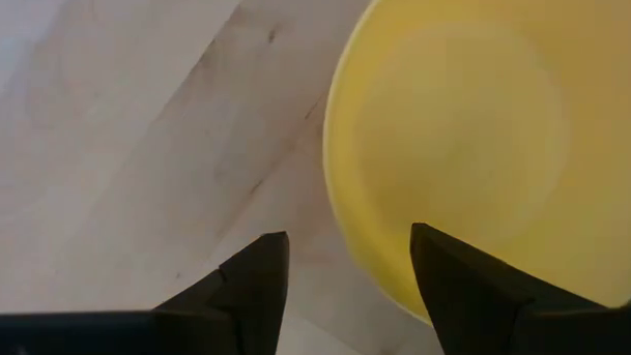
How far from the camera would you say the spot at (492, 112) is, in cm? 13.2
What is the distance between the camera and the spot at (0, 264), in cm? 12.4
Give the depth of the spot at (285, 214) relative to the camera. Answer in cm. 13.2
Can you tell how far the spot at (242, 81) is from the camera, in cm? 12.3
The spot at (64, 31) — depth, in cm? 11.5
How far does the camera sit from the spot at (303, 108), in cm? 12.7
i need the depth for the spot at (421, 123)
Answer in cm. 13.0
